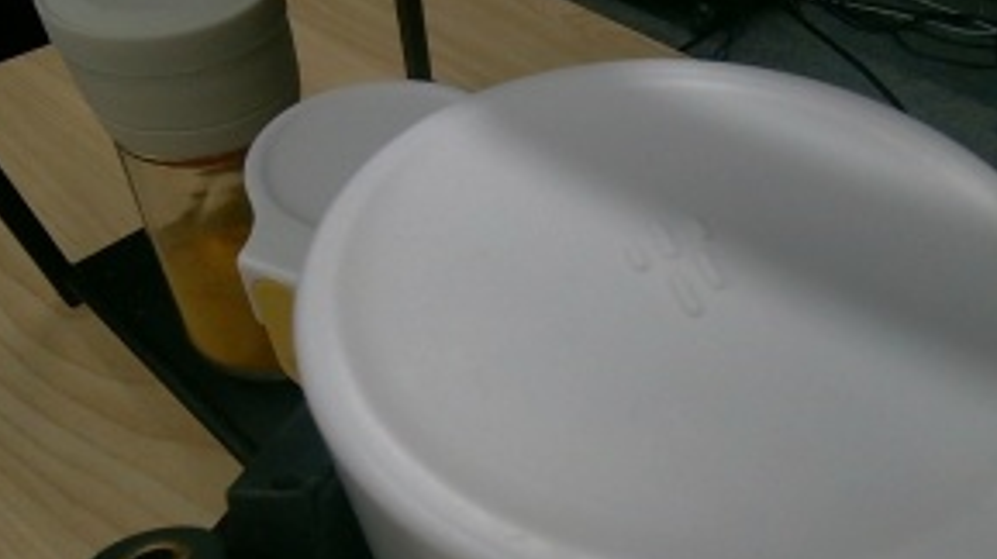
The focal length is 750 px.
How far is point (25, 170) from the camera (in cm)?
36.9
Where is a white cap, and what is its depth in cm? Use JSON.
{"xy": [163, 8], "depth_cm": 17.7}
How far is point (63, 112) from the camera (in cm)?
40.0
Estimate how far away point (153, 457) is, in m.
0.272
